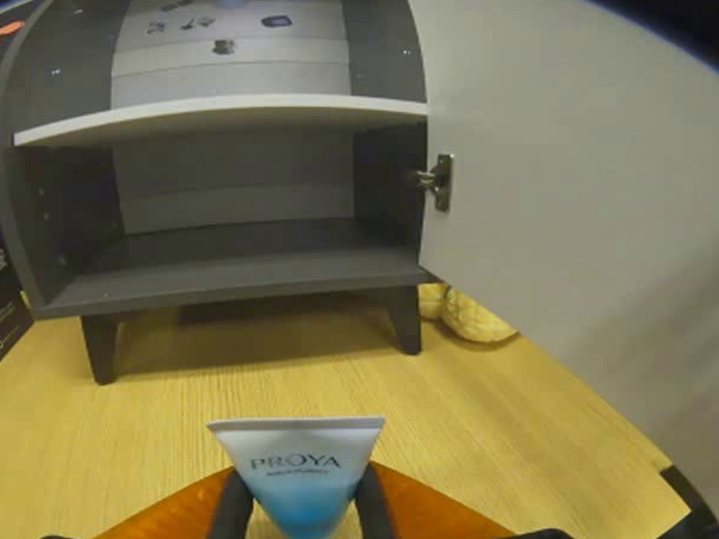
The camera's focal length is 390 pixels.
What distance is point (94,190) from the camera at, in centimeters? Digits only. 44.5
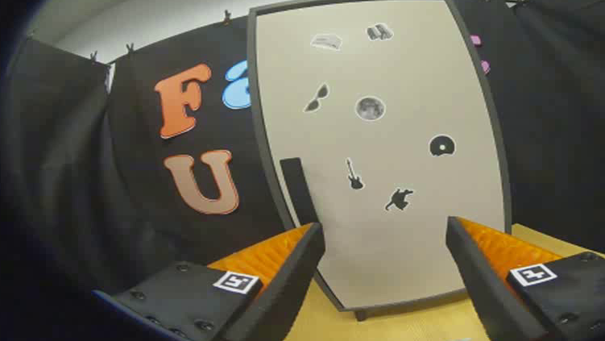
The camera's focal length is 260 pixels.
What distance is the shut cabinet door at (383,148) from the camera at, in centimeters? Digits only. 39.5
